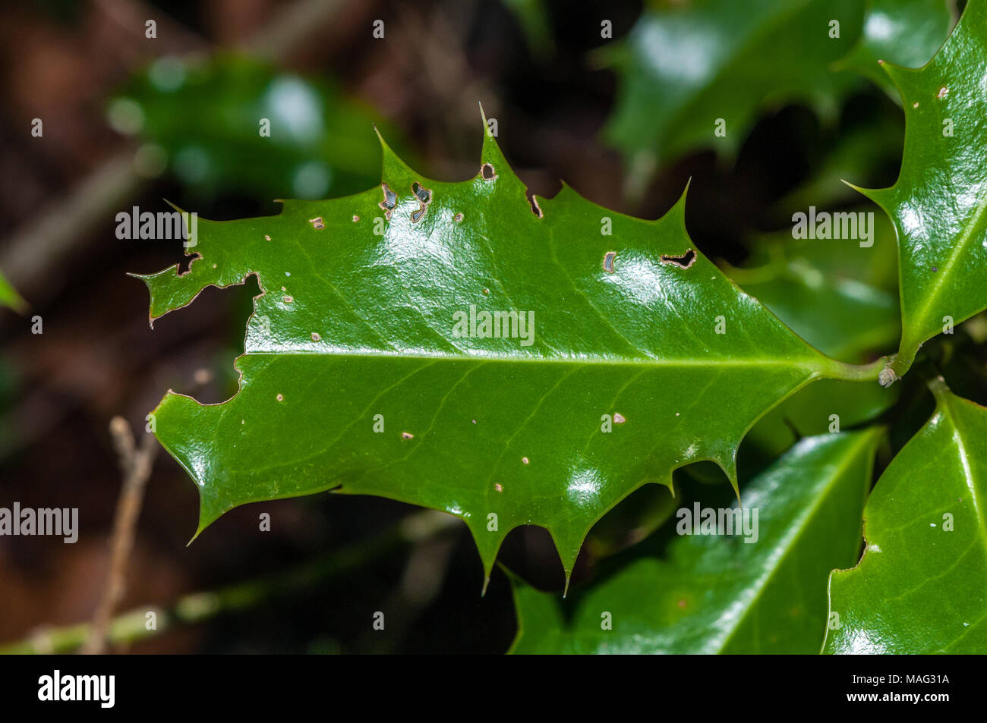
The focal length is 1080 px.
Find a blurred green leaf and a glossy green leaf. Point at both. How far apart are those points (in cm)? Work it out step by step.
Blurred green leaf: at (724, 571), depth ≈ 10.7 cm
Glossy green leaf: at (457, 386), depth ≈ 9.6 cm
Difference in the image plane ≈ 3.2 cm
Depth difference = 10.7 - 9.6 = 1.1 cm
Total distance = sqrt(difference in the image plane^2 + depth difference^2) = sqrt(3.2^2 + 1.1^2) = 3.4 cm
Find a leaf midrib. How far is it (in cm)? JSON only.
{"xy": [569, 361], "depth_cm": 9.7}
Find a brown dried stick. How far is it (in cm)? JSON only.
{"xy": [122, 525], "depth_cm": 12.6}
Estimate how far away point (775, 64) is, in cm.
13.9
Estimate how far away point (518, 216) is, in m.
0.098
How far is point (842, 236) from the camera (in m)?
0.133
